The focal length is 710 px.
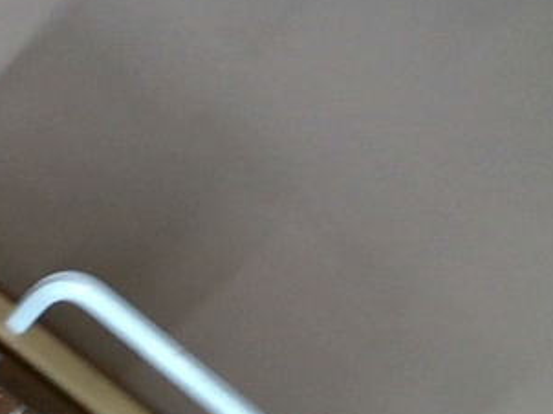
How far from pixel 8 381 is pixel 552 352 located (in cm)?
35.2

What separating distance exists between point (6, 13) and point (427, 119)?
23.5 cm

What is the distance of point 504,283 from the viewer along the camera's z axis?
444 millimetres

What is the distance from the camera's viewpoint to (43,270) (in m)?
0.386

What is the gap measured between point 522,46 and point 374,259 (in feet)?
0.464

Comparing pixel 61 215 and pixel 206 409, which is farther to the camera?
pixel 206 409

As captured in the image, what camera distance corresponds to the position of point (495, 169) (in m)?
0.423

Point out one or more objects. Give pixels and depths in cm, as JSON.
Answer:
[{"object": "handle", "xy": [156, 352], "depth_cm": 25.9}]

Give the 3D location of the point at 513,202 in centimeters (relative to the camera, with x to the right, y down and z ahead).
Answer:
(13.3, -0.3, 43.1)

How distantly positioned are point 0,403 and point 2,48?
210 mm

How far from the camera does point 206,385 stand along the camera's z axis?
26.8 cm

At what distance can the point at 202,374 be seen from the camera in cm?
26.8

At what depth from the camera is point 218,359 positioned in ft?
1.389

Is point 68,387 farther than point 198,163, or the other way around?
point 198,163

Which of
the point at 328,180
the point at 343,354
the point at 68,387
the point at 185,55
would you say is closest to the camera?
the point at 68,387

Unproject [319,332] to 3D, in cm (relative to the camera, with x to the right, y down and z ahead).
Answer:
(2.4, 7.4, 43.1)

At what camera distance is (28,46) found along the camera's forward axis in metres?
0.353

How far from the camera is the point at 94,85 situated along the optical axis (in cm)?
36.6
